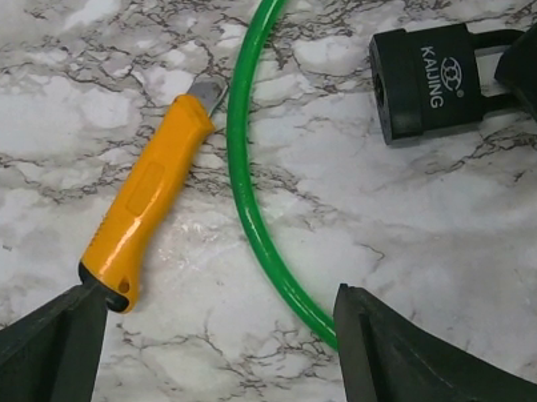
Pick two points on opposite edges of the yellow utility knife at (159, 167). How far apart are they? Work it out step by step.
True size ~ 13.1 cm
Opposite edges: (105, 288), (199, 79)
Size in pixels = sqrt((199 - 105)**2 + (288 - 79)**2) = 229 px
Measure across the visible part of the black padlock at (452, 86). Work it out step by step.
True size ~ 5.2 cm
Opposite edges: (441, 26), (460, 126)
Size in pixels = sqrt((460 - 441)**2 + (126 - 26)**2) = 102 px
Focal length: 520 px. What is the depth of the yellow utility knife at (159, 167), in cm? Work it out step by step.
Distance = focal length * true size / size in pixels = 520 * 13.1 / 229 = 29.7 cm
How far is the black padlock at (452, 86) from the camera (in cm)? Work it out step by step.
Distance = focal length * true size / size in pixels = 520 * 5.2 / 102 = 26.5 cm
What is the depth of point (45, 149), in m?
0.32
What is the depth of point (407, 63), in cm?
26.3
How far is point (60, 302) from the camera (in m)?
0.13
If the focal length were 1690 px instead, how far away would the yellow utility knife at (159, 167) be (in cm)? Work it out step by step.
Distance = focal length * true size / size in pixels = 1690 * 13.1 / 229 = 96.7 cm
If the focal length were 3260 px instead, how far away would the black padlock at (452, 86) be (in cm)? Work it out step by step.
Distance = focal length * true size / size in pixels = 3260 * 5.2 / 102 = 166.2 cm
